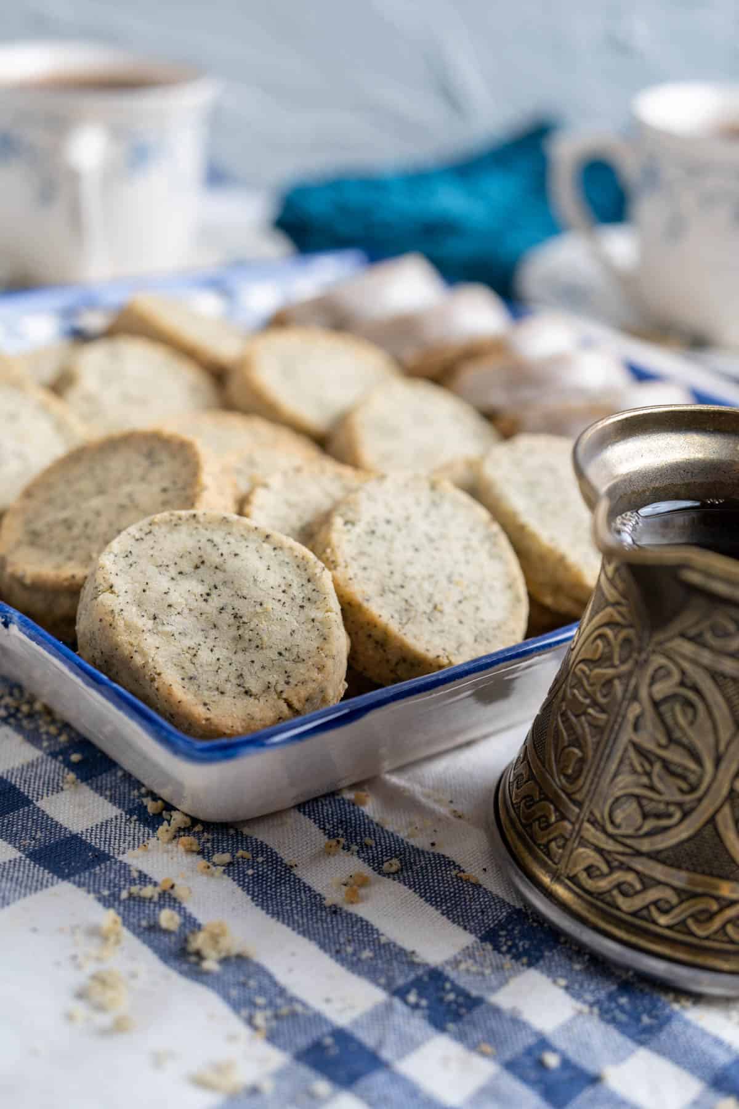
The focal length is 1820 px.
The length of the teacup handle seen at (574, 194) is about 5.4 centimeters.
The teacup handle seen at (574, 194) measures 2.7 centimeters across.
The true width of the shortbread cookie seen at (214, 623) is 5.5 centimeters.
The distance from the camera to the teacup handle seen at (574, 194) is 57.1 centimeters.
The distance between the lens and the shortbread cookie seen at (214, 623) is 37.2 centimeters.
